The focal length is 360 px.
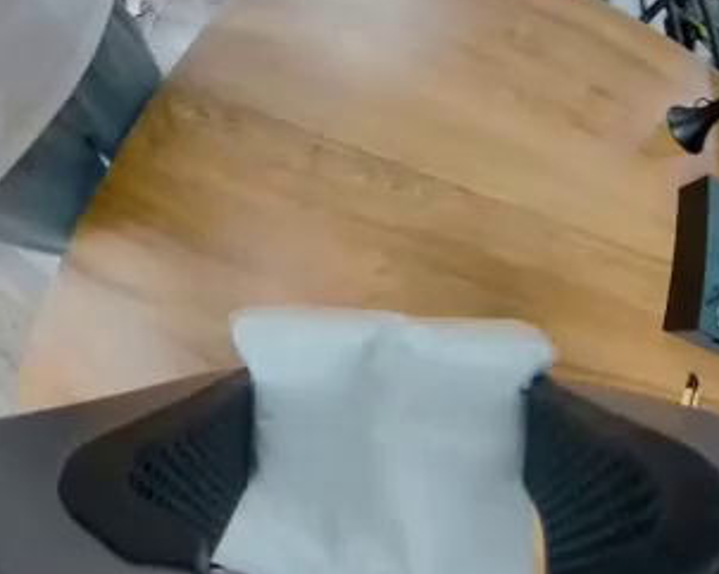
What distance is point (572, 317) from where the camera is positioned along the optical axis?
16.86 inches

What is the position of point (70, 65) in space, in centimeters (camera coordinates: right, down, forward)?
(-31.4, -21.3, 28.0)

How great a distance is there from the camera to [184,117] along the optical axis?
425 millimetres

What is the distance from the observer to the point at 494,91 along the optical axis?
450 millimetres

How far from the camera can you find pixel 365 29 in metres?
0.448

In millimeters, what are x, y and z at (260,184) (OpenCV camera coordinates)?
(-123, -122, 422)

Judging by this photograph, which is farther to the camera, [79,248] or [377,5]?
[377,5]

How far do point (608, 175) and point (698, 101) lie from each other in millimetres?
361

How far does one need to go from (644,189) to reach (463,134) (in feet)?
1.033

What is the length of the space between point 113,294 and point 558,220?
57.8cm

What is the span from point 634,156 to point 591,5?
1.125 feet

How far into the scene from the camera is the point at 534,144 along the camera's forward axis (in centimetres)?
44.7

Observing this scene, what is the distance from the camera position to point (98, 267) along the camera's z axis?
40.7cm

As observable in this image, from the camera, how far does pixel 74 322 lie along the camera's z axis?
1.313 ft

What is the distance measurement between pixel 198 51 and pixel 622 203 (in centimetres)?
67.6

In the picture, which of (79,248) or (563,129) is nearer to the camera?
(79,248)

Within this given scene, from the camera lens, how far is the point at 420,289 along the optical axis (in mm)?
421

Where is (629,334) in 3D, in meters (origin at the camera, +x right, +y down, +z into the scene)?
(0.370, 0.082, 0.431)

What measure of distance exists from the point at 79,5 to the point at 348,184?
15.58 inches

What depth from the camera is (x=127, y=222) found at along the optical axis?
1.351 feet

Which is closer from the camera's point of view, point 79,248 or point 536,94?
point 79,248
